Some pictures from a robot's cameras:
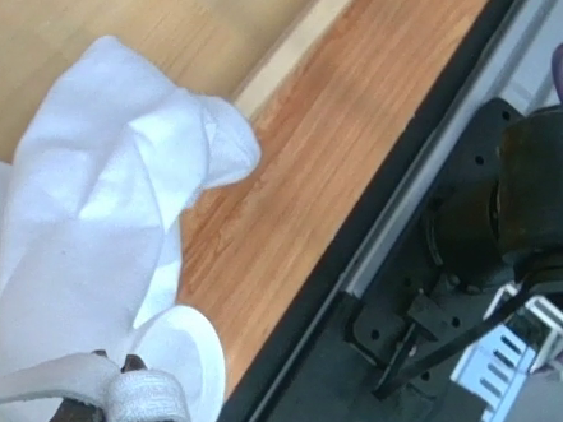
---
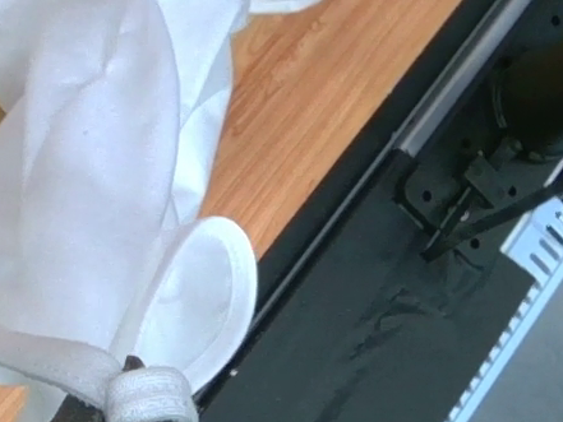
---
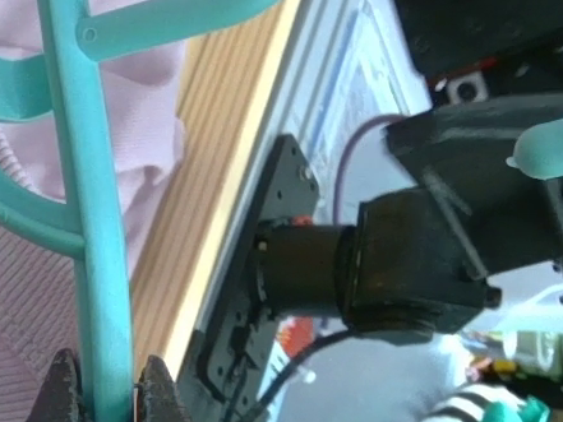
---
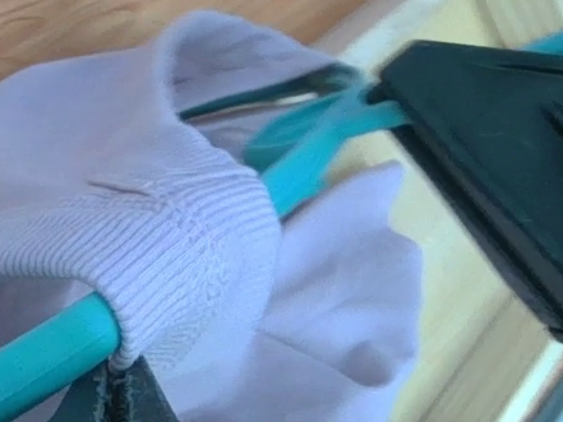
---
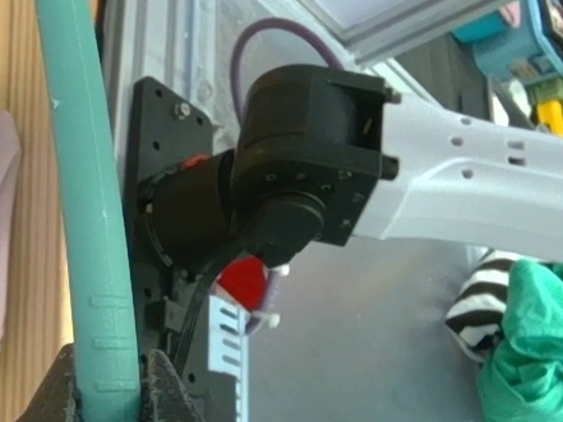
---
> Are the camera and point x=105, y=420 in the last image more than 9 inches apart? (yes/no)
No.
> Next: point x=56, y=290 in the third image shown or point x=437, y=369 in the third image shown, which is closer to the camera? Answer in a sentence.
Point x=56, y=290 in the third image shown is nearer the lens.
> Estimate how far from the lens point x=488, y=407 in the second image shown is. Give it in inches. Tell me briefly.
Somewhere near 19.5 inches.
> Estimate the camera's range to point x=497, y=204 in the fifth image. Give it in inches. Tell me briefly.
16.9 inches or so.
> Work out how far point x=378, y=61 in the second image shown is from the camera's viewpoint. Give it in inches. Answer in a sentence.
The camera is 19.3 inches from point x=378, y=61 in the second image shown.
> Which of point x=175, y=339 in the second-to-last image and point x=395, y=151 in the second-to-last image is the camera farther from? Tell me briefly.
Probably point x=395, y=151 in the second-to-last image.
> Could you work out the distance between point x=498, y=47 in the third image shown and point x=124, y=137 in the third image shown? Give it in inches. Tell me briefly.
roughly 7.0 inches
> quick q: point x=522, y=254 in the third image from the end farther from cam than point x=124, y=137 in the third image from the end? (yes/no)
No.
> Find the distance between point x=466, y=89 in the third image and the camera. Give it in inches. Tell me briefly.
9.5 inches.
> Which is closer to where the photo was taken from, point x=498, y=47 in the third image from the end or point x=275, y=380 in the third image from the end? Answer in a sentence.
Point x=498, y=47 in the third image from the end is closest.
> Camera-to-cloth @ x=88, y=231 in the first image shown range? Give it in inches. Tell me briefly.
Approximately 15.3 inches.
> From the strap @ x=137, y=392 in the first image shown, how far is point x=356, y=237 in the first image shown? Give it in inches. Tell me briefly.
My estimate is 16.4 inches.
